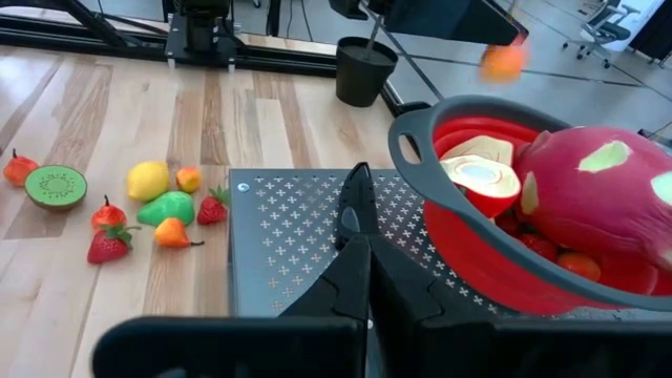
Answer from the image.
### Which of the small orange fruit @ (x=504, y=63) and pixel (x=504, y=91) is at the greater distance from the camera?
pixel (x=504, y=91)

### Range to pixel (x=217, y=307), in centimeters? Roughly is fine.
about 34 cm

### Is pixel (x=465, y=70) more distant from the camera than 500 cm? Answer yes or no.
no

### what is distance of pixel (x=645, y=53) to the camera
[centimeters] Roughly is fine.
about 433 cm

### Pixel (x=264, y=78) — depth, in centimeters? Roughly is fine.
about 68 cm

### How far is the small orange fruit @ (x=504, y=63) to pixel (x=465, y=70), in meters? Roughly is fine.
about 3.70 m

